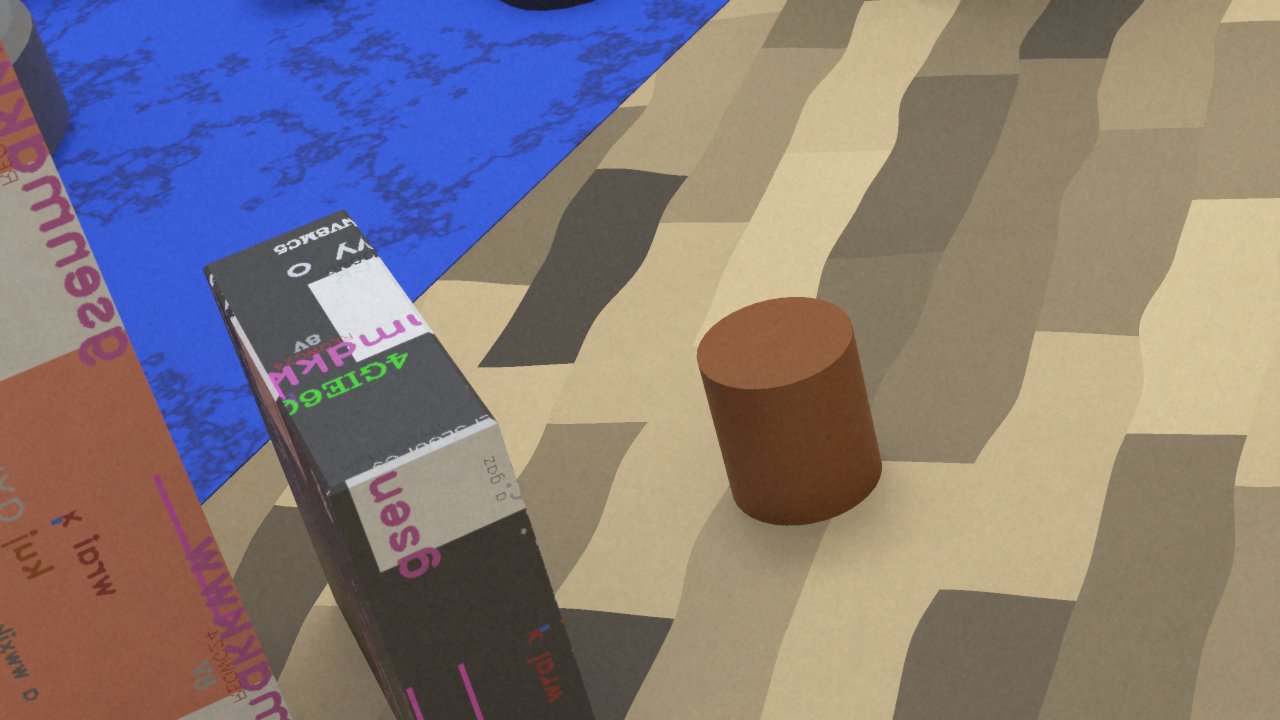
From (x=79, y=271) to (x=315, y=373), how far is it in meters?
0.05

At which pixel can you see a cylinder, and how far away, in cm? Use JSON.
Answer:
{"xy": [790, 410], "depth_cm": 38.1}

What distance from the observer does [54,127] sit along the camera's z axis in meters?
0.59

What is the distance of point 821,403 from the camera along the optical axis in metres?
0.38

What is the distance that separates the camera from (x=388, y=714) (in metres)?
0.38

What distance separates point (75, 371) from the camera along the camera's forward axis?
0.30 metres

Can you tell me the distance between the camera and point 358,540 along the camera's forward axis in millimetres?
311

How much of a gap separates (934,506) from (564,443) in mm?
78

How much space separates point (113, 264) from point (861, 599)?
23.7 cm

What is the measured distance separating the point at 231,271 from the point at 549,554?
3.19 inches

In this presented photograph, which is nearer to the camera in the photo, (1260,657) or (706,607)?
(1260,657)

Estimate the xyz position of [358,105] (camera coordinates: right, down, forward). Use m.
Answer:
(-0.072, -0.065, 0.577)

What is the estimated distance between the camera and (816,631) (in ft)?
1.22

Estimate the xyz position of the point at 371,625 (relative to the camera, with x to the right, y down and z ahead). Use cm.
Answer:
(-4.0, 3.9, 33.3)

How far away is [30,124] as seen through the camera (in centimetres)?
28.5

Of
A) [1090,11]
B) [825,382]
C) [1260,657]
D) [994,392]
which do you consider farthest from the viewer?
[1090,11]

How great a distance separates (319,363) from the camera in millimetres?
333

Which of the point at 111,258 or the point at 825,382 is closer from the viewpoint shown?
the point at 825,382
